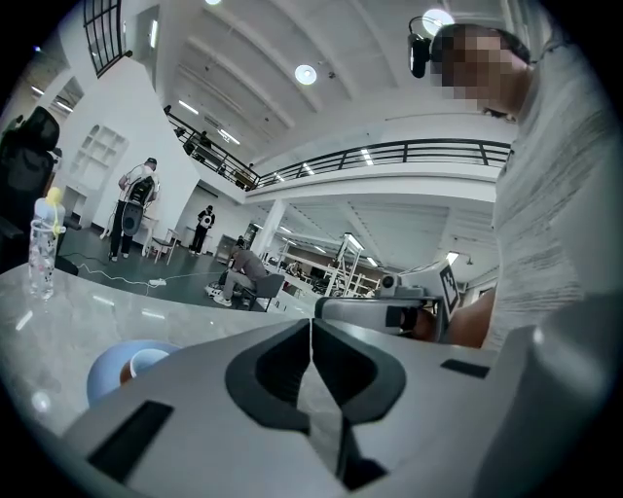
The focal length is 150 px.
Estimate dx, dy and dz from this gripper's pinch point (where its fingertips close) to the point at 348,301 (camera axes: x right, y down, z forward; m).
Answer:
(0.025, -0.008, 0.008)

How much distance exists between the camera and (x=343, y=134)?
3.61 metres

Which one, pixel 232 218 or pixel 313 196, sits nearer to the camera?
pixel 313 196

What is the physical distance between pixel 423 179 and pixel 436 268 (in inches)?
81.27

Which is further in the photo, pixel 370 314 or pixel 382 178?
pixel 382 178

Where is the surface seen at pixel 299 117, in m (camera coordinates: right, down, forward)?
(-0.384, -4.668, 4.202)

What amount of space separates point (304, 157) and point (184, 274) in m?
5.25

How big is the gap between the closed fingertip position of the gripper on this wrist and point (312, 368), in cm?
46.4

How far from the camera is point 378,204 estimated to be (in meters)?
2.51

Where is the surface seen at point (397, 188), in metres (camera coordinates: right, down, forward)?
(1.150, -0.782, 1.682)

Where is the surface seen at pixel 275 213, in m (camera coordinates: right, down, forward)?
(-0.792, -0.792, 3.301)

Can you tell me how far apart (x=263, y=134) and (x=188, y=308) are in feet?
23.04

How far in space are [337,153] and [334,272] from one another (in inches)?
104.30

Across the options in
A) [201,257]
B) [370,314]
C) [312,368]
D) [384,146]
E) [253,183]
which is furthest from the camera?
[253,183]

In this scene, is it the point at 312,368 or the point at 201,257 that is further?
the point at 201,257

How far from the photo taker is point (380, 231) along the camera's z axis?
11.171 ft

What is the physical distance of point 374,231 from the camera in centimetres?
358.0

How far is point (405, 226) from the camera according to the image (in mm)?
2750

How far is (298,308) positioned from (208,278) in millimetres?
2036

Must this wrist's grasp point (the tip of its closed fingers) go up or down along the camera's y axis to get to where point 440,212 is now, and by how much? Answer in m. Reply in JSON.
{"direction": "up", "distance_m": 0.633}

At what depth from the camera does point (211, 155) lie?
145.13 inches

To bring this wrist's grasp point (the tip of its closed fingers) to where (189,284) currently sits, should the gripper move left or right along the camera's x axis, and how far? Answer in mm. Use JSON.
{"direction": "left", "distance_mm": 2059}

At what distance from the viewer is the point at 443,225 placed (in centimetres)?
213.0

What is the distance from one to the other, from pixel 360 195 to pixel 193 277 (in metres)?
3.33

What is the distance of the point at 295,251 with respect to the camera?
21.205 feet

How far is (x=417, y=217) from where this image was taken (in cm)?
232.4

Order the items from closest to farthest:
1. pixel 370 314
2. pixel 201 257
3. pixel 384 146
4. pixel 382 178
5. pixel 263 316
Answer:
pixel 370 314, pixel 263 316, pixel 382 178, pixel 384 146, pixel 201 257
